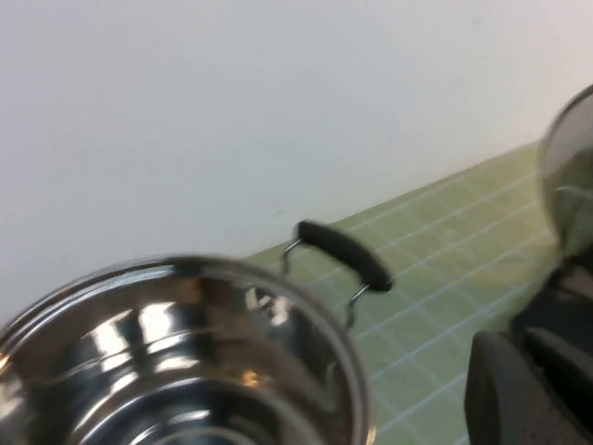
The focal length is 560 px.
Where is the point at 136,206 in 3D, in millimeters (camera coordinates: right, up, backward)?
(-134, 20, -482)

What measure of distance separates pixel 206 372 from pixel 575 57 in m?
0.58

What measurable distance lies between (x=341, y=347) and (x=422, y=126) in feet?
1.15

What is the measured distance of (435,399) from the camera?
17.47 inches

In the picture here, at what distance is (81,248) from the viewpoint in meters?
0.48

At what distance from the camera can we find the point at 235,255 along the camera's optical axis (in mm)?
579

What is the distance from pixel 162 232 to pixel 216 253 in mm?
70

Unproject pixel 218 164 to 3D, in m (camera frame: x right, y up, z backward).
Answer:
(-0.067, 0.059, -0.501)

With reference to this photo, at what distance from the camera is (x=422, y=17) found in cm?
52.8

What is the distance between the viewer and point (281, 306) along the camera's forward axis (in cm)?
38.0

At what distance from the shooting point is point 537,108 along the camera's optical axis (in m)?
0.70

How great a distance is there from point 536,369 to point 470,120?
59.9 centimetres

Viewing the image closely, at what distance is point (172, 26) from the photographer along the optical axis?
0.41 m

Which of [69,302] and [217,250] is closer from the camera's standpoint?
[69,302]

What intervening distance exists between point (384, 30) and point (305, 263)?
238 millimetres

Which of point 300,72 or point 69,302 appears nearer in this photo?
point 69,302

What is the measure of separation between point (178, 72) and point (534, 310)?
1.216 feet

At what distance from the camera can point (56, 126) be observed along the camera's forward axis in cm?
40.9

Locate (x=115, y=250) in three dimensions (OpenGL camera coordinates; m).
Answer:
(-0.158, -0.019, -0.499)

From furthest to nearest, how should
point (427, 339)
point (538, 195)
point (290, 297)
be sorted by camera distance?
point (538, 195) > point (427, 339) > point (290, 297)

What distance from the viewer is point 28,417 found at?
357 millimetres

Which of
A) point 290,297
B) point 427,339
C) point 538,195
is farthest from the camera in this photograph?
point 538,195

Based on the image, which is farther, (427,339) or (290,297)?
(427,339)
